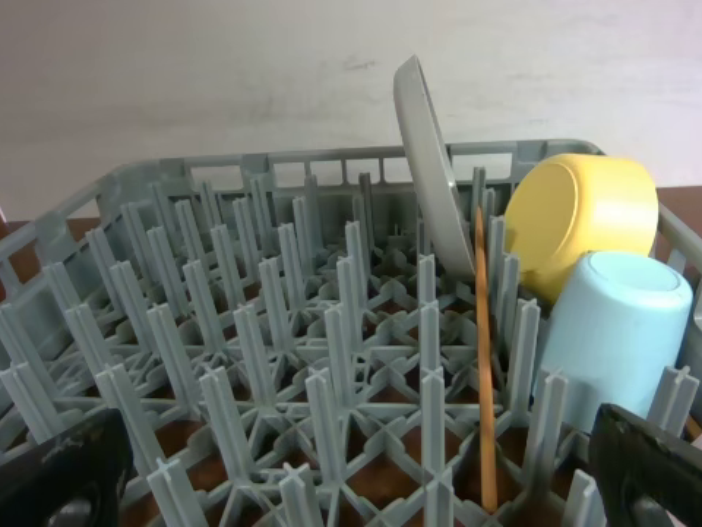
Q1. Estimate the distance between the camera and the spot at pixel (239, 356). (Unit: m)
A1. Around 0.360 m

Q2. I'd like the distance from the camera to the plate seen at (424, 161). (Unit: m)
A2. Around 0.297 m

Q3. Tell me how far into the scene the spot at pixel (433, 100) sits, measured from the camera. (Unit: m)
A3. Around 0.560 m

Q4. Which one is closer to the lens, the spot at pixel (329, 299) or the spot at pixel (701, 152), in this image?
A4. The spot at pixel (329, 299)

